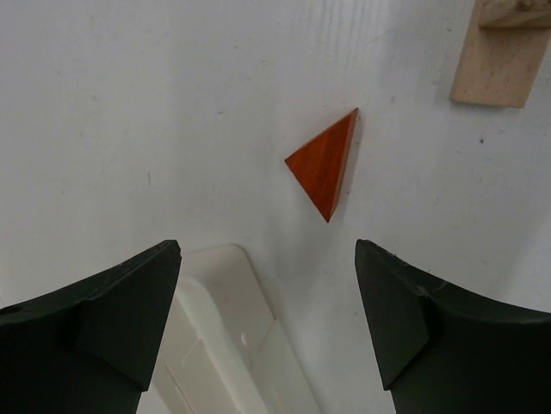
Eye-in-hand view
The fingertips would draw even with the red-brown triangular block seen at <318, 163> after a forward move of 4.5 cm.
Counting only the direction the gripper points, the placed wood block seen at <500, 60> is ahead of the jaw tips by 5.7 cm.
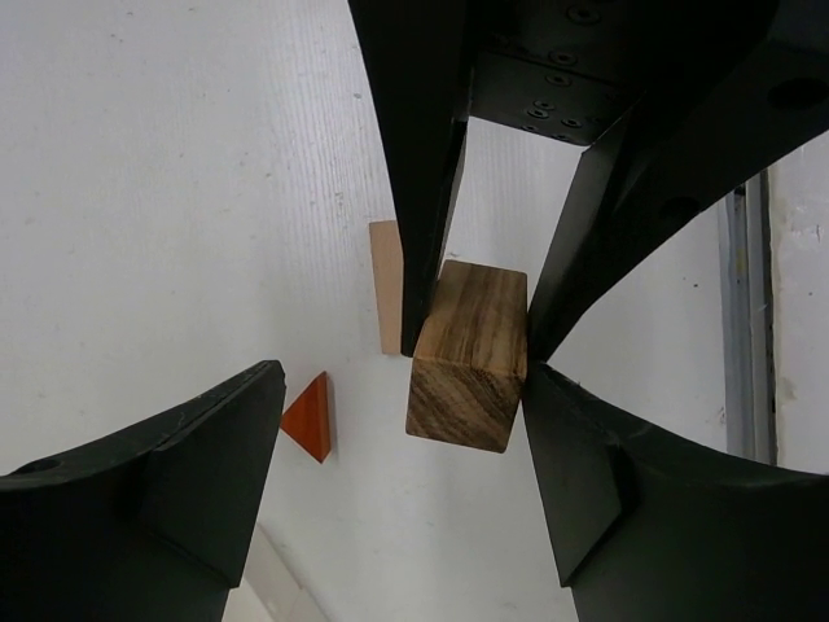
The fingertips would draw even with the triangle seen at <303, 420> after a forward move of 7.6 cm.
